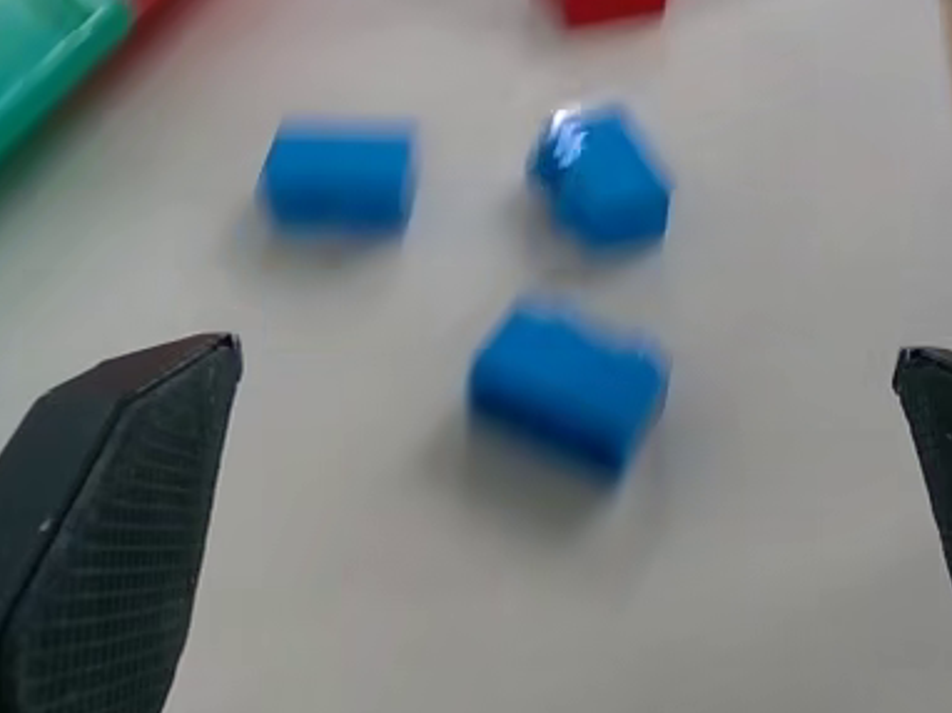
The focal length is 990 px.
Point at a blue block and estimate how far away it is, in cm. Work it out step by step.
Position in the image: (576, 385)
Edges: (483, 345), (653, 417)
Size in pixels = √((653 − 483)² + (417 − 345)²) = 185 px
Real size ≈ 3.3 cm
Depth = focal length × real size ÷ size in pixels = 990 × 3.3 ÷ 185 = 17.7 cm
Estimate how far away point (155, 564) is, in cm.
7.7
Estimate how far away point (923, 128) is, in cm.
23.1
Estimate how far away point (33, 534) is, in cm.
6.2
